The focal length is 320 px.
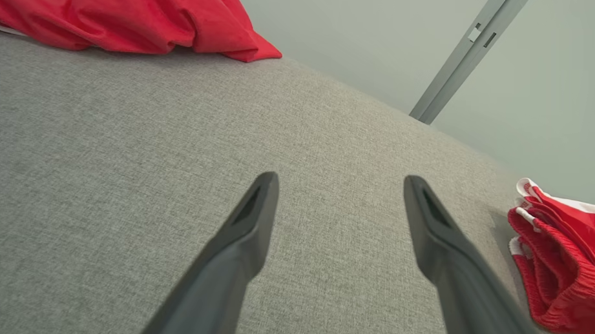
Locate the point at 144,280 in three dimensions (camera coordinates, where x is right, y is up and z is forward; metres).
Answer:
(-0.076, -0.057, 0.163)

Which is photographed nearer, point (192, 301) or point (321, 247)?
point (192, 301)

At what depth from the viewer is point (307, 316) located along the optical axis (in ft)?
0.581

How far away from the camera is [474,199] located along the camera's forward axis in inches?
12.71

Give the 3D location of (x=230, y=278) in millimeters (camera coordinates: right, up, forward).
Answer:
(-16, -27, 76)

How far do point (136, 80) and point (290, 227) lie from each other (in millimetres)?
171

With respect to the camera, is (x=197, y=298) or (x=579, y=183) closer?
(x=197, y=298)

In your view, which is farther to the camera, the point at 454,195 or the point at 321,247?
the point at 454,195

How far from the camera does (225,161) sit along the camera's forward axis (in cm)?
23.2

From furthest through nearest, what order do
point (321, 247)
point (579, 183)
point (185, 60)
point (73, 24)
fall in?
1. point (579, 183)
2. point (185, 60)
3. point (73, 24)
4. point (321, 247)

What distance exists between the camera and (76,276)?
0.155 meters

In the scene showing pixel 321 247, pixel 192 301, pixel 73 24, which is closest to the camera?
pixel 192 301

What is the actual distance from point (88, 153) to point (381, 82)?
2.044ft

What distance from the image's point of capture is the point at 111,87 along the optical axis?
0.245 m

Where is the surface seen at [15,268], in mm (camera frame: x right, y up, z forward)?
(-127, -46, 149)

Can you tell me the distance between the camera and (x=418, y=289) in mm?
213

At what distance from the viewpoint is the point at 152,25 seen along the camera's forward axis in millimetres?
261

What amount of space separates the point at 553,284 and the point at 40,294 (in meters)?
0.349

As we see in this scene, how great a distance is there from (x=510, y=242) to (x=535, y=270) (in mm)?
38

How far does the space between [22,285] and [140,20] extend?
201 millimetres

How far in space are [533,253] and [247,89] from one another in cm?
30.6

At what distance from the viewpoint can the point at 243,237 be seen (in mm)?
84

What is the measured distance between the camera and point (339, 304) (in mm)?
187
